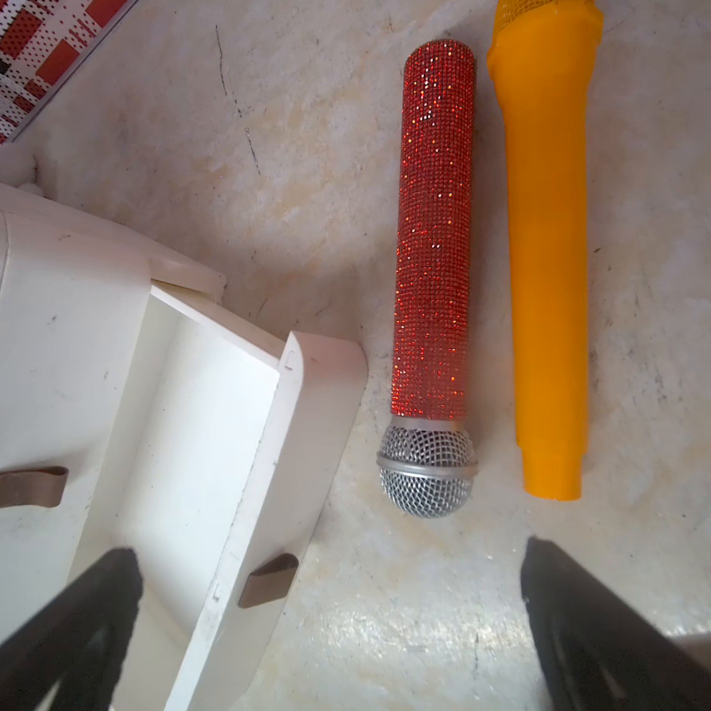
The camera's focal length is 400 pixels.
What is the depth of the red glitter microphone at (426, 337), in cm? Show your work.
Real size ≈ 23.1 cm
Edges: (426, 44), (426, 517)
Size in pixels = 517 − 44 = 473 px
Distance = focal length × real size ÷ size in pixels = 400 × 23.1 ÷ 473 = 19.5 cm
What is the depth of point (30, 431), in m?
0.21
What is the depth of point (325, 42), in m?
0.29
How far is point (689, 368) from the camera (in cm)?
18.3
